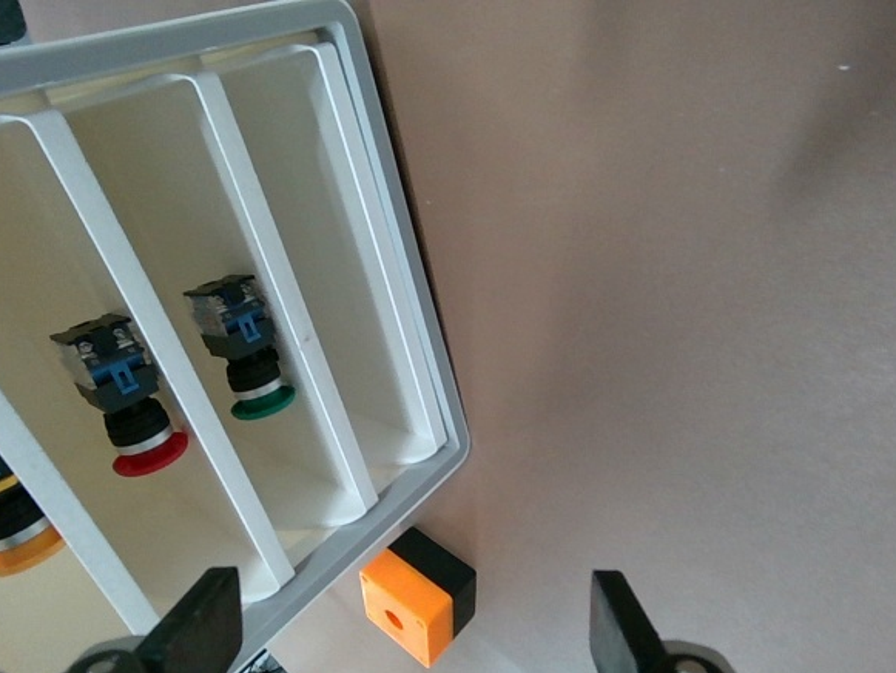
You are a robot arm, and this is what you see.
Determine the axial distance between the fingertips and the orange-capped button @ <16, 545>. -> 9.3 centimetres along the approach axis.
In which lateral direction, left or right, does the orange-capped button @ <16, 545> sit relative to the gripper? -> Left!
